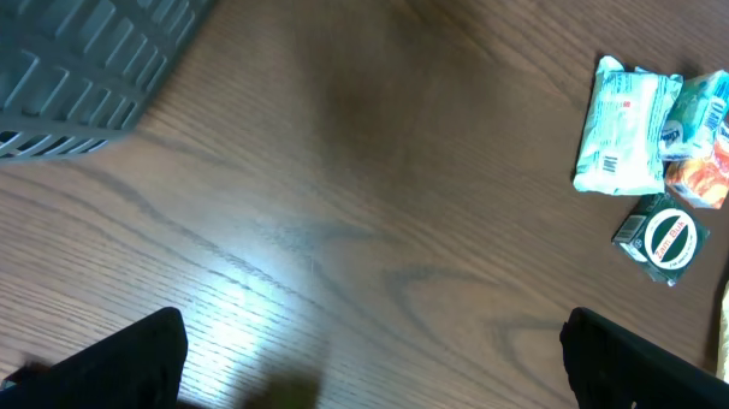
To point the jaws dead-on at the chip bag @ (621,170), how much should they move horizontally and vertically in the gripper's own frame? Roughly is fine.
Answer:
0.22 m right, 0.06 m down
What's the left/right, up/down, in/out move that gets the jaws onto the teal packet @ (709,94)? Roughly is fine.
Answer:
0.29 m right, 0.00 m up, 0.26 m forward
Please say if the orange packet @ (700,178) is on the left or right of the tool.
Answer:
right
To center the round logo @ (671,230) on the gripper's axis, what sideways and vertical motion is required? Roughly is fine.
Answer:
0.28 m right, 0.12 m down
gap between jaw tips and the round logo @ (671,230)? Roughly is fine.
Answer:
about 0.38 m
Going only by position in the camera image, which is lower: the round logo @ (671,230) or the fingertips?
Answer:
the fingertips
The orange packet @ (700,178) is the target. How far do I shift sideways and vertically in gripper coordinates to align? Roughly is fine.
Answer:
0.30 m right, 0.07 m down
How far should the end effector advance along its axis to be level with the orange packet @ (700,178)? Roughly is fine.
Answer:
about 0.25 m
